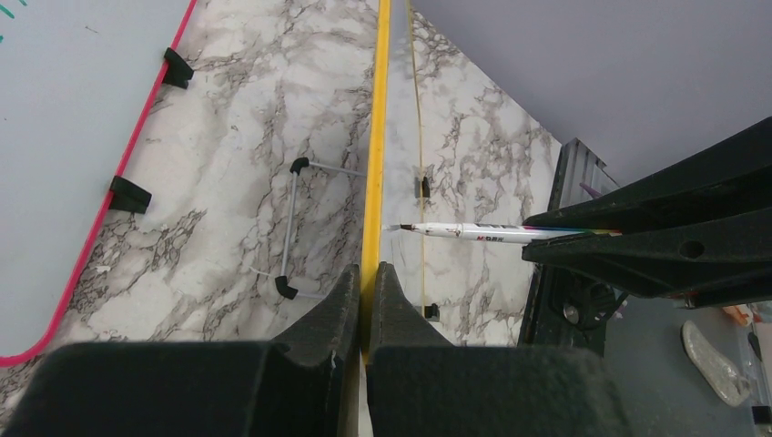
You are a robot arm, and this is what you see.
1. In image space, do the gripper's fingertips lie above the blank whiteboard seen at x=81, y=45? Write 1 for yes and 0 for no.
0
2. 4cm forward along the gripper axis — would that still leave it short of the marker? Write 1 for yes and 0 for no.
1
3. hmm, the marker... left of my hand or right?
right
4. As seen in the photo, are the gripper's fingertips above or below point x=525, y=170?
below
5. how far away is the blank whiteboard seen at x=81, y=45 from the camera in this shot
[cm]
28.4
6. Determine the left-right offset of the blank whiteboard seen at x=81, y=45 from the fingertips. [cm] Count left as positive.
21.6
